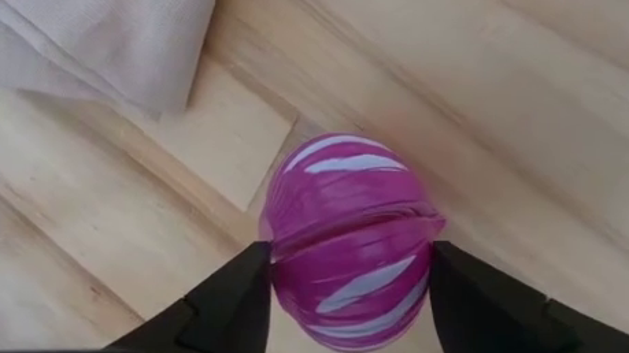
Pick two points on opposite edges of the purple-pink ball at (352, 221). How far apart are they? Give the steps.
Real size ≈ 5.1 cm
Opposite edges: (321, 343), (373, 141)
Size in the image = sqrt((373 - 321)^2 + (343 - 141)^2) = 209 px
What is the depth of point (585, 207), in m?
0.11
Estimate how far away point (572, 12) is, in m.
0.10
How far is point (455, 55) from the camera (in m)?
0.11
